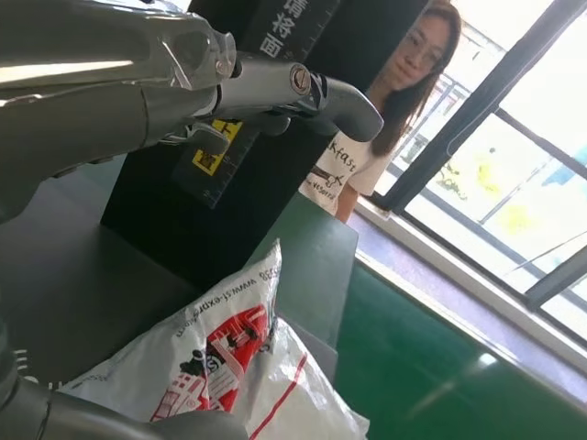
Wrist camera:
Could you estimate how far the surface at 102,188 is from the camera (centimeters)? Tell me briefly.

From where the picture was taken, the surface at 102,188 is about 42.8 cm away.

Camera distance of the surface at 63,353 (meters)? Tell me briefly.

The surface at 63,353 appears at a camera distance of 0.282 m.

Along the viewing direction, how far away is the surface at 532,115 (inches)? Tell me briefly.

The z-distance from the camera to the surface at 532,115 is 79.6 in.

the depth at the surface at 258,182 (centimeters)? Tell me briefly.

From the viewpoint of this photo, the surface at 258,182 is 33.0 cm away.

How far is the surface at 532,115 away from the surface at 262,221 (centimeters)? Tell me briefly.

As the crow flies, the surface at 532,115 to the surface at 262,221 is 213.2 cm.

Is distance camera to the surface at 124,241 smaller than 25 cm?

Nope

